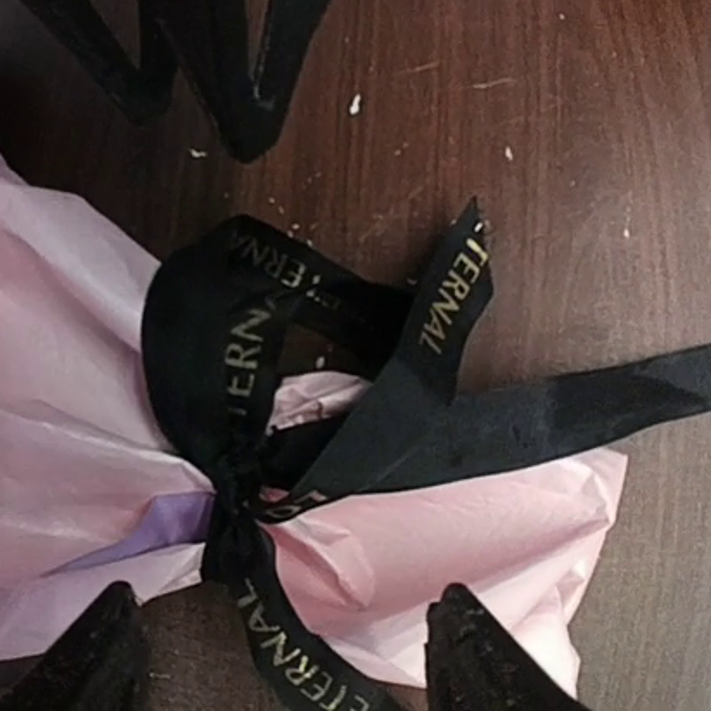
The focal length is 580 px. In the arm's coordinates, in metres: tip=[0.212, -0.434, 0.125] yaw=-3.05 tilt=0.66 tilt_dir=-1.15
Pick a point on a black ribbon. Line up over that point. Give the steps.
Black ribbon: pixel (224, 303)
Where the gripper would land: (344, 541)
Error right in the picture: about -0.030 m
Error up in the picture: about 0.067 m
Picture right, in the arm's axes = (cos(yaw), sin(yaw)) = (cos(-3.05), sin(-3.05)) = (-0.996, -0.091)
Picture up, in the arm's axes = (-sin(yaw), cos(yaw)) = (0.091, -0.996)
Move = error right * picture right + error up * picture up = -0.030 * (-0.996, -0.091) + 0.067 * (0.091, -0.996) = (0.036, -0.064) m
New position = tip + move = (0.212, -0.434) + (0.036, -0.064) = (0.248, -0.498) m
Length of the move = sqrt(0.036^2 + (-0.064)^2) = 0.073 m
Lined up already (within 0.02 m)? 0.073 >= 0.02, so no
